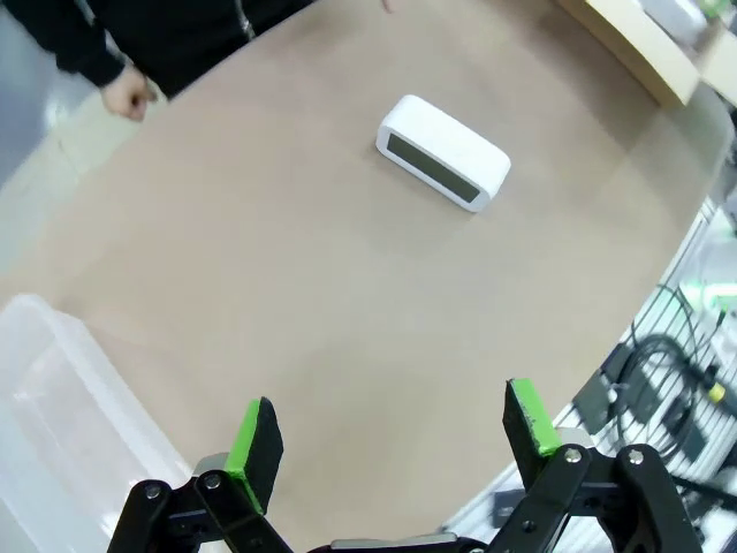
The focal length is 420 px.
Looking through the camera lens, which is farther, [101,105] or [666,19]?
[101,105]

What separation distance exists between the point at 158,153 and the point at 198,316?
203 millimetres

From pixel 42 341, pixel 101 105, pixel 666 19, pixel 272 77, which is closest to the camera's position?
pixel 42 341

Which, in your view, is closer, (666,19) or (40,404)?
(40,404)

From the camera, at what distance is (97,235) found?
422 mm

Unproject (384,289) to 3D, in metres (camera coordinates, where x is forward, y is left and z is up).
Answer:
(0.438, -0.016, -0.008)

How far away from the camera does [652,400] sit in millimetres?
581

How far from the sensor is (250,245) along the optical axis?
17.09 inches

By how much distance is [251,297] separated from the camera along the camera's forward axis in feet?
1.40

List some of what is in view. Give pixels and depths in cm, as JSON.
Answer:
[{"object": "clock", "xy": [443, 154], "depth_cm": 38.8}, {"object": "bin", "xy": [58, 426], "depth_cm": 38.9}]

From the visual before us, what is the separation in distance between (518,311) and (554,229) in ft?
0.36

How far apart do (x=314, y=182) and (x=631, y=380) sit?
0.58 metres

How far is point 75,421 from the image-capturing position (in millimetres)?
393

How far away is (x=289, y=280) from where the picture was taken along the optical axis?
433 millimetres

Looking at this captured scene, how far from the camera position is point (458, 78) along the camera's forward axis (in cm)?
47.9

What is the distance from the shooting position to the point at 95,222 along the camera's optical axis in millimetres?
423

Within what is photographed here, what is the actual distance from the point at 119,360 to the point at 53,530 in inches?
9.00

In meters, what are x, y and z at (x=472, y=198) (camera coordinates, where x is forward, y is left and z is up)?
(0.423, -0.109, 0.087)
